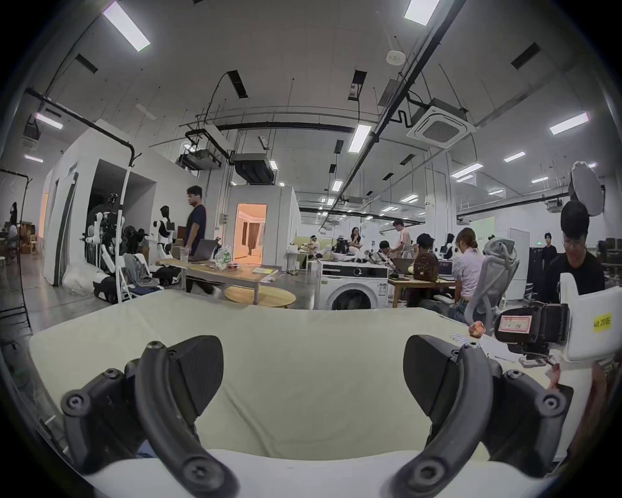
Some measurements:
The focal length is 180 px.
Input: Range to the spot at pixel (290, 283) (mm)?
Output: about 4672 mm
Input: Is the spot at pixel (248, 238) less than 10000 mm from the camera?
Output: yes
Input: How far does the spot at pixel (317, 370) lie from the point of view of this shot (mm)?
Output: about 510 mm
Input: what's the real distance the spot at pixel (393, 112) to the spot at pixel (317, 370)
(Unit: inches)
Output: about 155.5 in
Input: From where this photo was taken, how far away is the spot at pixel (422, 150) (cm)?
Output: about 580.9 cm
